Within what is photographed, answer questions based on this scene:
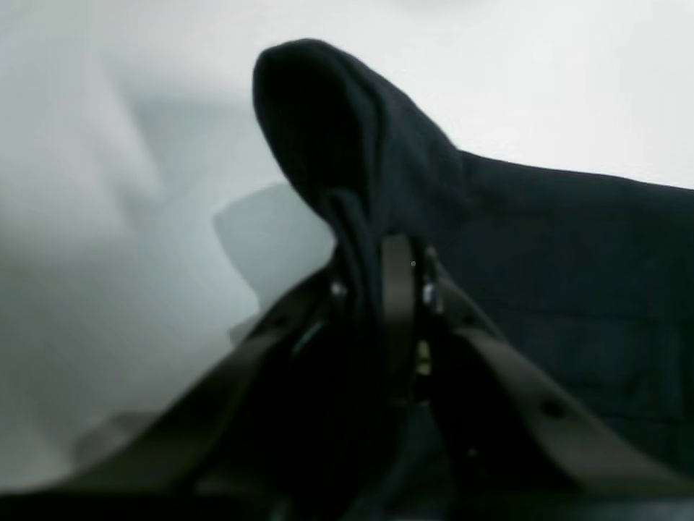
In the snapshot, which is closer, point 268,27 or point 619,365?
point 619,365

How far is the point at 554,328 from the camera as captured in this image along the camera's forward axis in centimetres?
15.9

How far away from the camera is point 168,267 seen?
19.9 cm

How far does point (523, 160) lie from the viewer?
0.199m

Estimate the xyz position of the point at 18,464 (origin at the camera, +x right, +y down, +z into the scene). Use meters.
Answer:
(-0.145, 0.091, 0.182)

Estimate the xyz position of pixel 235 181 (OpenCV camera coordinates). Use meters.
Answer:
(-0.056, -0.040, 0.204)

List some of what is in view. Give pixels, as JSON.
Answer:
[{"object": "black cloth", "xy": [347, 145]}]

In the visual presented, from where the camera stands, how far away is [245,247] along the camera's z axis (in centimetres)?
19.8

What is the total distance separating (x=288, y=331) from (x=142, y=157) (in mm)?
169

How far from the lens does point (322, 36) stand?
216 mm

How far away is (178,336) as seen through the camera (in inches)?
7.52

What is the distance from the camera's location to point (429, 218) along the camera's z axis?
0.527 feet

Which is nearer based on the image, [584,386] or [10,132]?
[584,386]

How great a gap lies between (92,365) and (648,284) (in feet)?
0.839

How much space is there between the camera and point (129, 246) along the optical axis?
202 mm

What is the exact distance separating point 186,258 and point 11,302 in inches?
3.38

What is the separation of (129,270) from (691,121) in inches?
11.93
